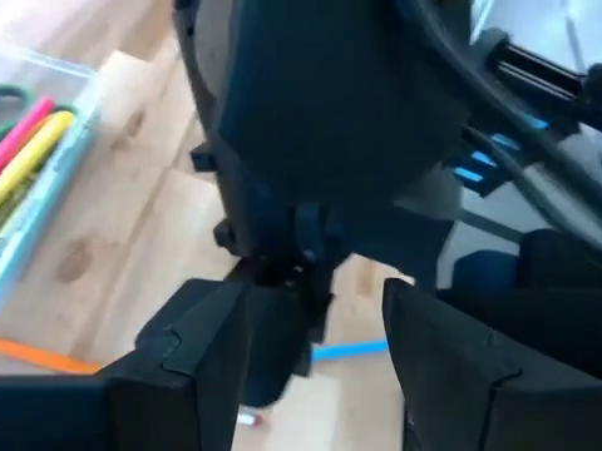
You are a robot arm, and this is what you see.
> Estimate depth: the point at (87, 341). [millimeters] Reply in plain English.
The camera sees the point at (87, 341) at a depth of 246 mm.
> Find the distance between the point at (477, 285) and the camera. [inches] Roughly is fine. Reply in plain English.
The point at (477, 285) is at a depth of 31 in.
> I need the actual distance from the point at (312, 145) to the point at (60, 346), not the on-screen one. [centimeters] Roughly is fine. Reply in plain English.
The distance from the point at (312, 145) to the point at (60, 346) is 23 cm.
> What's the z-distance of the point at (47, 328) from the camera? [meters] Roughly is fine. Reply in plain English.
Relative to the camera, the point at (47, 328) sits at a depth of 0.24 m.
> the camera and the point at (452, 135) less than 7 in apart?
yes
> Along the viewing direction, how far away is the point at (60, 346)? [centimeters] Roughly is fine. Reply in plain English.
The range from the camera to the point at (60, 346) is 24 cm.
